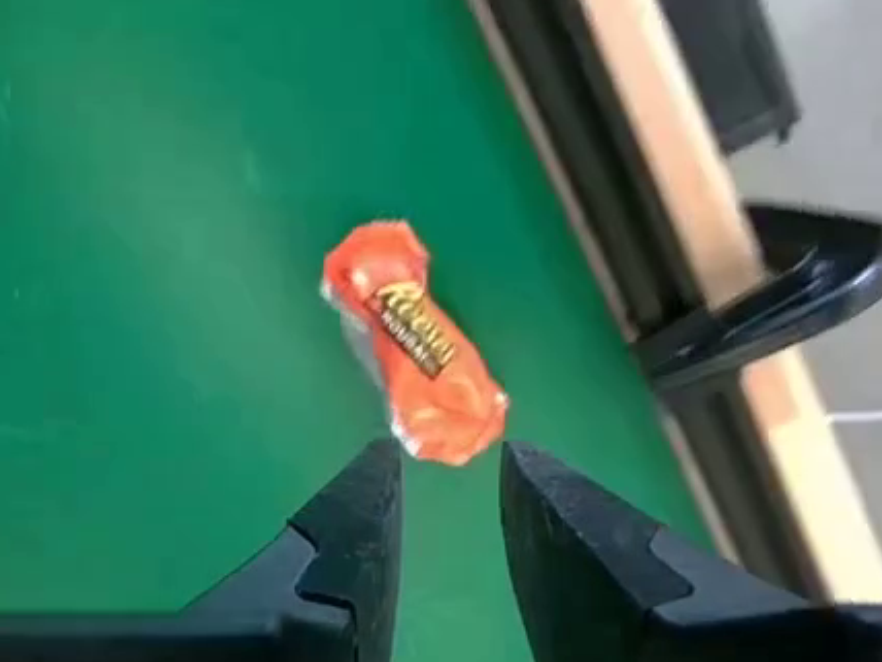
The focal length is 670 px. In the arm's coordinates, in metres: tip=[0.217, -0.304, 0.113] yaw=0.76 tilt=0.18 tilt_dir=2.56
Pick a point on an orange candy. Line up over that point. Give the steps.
Orange candy: pixel (444, 394)
Going straight down, the gripper lands at: (449, 373)
Gap right in the picture ≈ -0.001 m
Gap up in the picture ≈ -0.007 m
Picture right, in the arm's axes = (cos(yaw), sin(yaw)) = (cos(0.76), sin(0.76)) = (0.725, 0.689)
Picture up, in the arm's axes = (-sin(yaw), cos(yaw)) = (-0.689, 0.725)
Move = gap right × picture right + gap up × picture up = -0.001 × (0.725, 0.689) + (-0.007) × (-0.689, 0.725) = (0.004, -0.006) m
Goal = tip + move = (0.217, -0.304) + (0.004, -0.006) = (0.221, -0.310) m
Length of the move = √(0.004² + (-0.006)²) = 0.007 m
Lined up to begin with (within 0.02 m)? 0.007 < 0.02, so yes
